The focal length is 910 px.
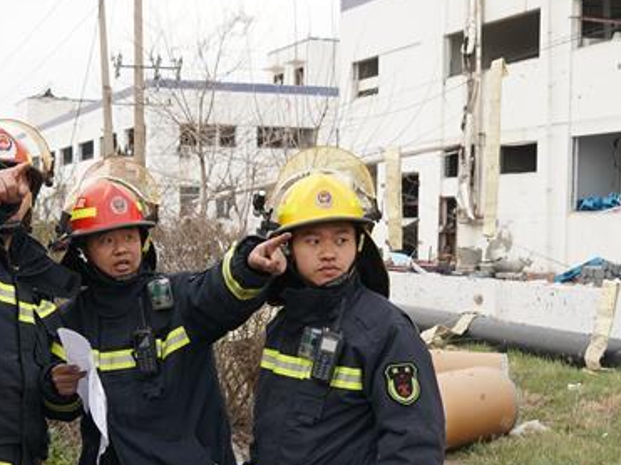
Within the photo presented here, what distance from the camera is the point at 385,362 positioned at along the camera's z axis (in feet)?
8.86

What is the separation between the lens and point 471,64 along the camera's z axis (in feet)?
74.4

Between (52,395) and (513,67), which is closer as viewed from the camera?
(52,395)

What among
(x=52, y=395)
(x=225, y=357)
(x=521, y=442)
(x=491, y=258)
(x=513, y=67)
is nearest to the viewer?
(x=52, y=395)

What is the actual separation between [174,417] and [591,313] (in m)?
8.30

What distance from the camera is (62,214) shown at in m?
3.01

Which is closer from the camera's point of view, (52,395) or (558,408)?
(52,395)

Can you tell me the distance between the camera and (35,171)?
2518 mm

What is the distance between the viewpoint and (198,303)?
2.84 m

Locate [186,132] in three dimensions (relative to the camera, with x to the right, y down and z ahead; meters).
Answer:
(-1.08, -0.86, 7.84)

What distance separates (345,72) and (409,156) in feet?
16.6

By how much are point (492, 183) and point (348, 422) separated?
14.1m

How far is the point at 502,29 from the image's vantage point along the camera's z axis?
79.7ft

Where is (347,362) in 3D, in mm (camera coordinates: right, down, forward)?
(103, 388, 2737)

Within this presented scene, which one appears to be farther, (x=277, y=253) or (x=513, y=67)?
(x=513, y=67)

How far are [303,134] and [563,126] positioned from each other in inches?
479

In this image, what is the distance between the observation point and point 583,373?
971cm

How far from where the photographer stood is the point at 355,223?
2863mm

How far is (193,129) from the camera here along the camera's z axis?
767 centimetres

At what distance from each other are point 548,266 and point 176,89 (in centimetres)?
1404

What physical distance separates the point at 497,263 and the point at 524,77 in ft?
20.4

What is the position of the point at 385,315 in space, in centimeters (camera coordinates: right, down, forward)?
(22, 25, 280)

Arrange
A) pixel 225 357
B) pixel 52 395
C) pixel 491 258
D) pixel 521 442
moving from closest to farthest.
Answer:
pixel 52 395 → pixel 225 357 → pixel 521 442 → pixel 491 258
